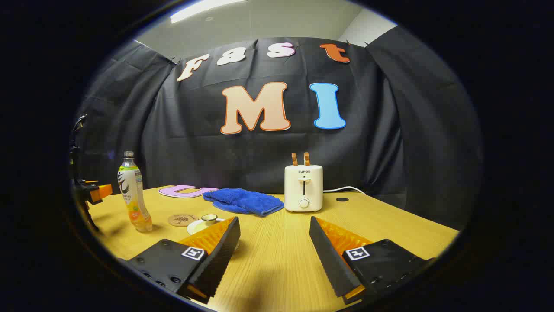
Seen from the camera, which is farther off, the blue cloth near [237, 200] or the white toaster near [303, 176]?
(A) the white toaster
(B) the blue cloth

B

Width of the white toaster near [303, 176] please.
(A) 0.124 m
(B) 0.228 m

A

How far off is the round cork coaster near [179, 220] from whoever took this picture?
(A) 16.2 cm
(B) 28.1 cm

B

